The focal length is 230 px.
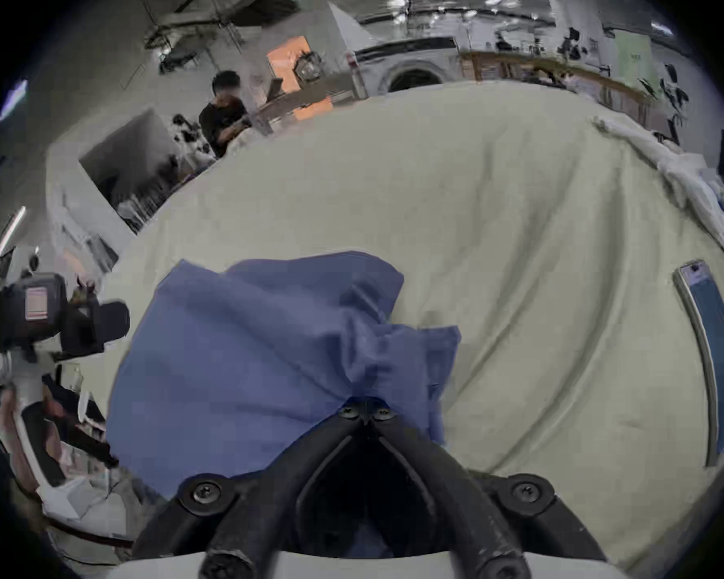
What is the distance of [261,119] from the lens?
1.330 metres

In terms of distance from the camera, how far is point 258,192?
0.962ft

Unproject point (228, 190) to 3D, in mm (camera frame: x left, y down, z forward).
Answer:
(259, -194, 376)

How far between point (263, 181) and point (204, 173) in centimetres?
78.6

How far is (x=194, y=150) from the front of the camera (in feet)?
8.591

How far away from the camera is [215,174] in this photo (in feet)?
1.966

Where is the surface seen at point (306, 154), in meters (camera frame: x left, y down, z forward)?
(0.091, -0.221, 0.331)

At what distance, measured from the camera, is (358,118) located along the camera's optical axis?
0.409m

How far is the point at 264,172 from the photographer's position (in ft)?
1.154

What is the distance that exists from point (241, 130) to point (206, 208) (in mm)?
1585

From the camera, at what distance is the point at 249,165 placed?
0.447 metres

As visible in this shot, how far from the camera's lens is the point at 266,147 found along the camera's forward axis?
0.527 m

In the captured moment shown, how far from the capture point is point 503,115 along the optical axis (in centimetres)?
24.1

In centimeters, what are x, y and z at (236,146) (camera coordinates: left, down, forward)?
(94.4, -108.2, 136.1)
